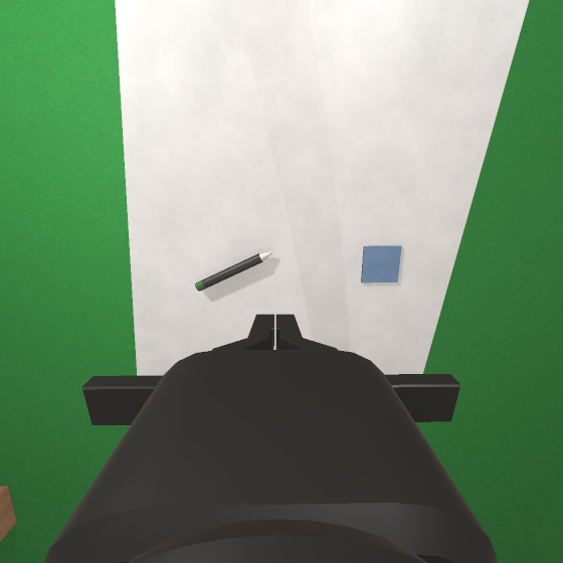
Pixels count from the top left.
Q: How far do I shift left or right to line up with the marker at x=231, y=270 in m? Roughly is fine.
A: Left: 0.07 m.
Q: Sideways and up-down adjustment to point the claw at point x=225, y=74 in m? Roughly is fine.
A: Left: 0.07 m; up: 0.23 m.
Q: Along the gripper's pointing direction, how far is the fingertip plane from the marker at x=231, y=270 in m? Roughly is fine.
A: Around 0.28 m.
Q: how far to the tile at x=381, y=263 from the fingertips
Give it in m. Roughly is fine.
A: Around 0.34 m.
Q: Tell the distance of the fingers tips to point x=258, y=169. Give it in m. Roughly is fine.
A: Around 0.32 m.
